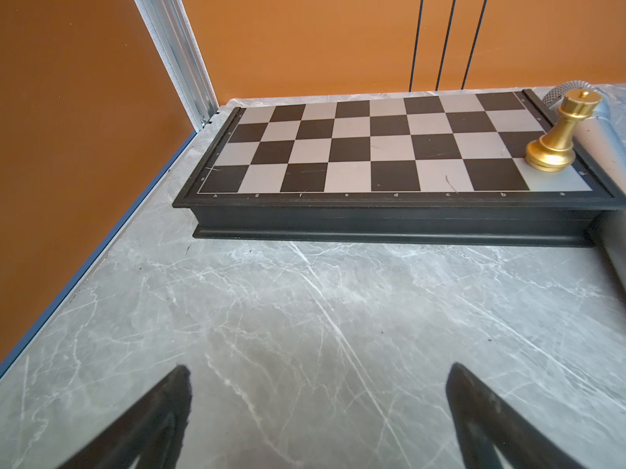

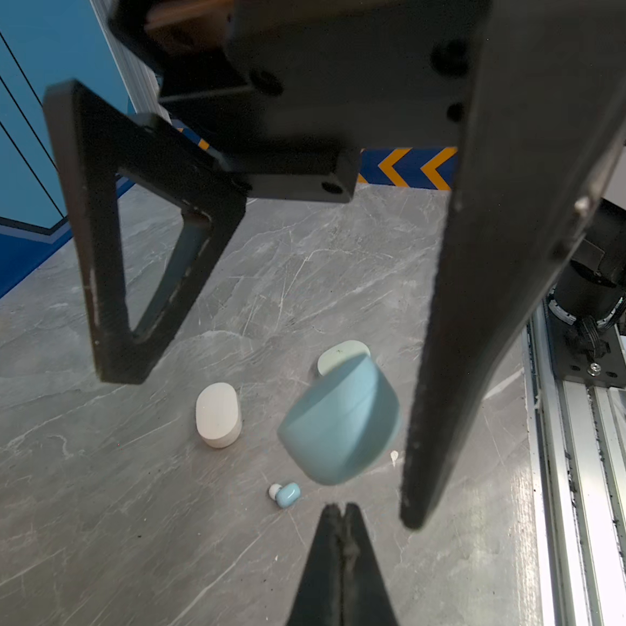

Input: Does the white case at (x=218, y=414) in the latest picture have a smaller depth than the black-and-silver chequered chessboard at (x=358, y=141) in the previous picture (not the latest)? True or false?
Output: false
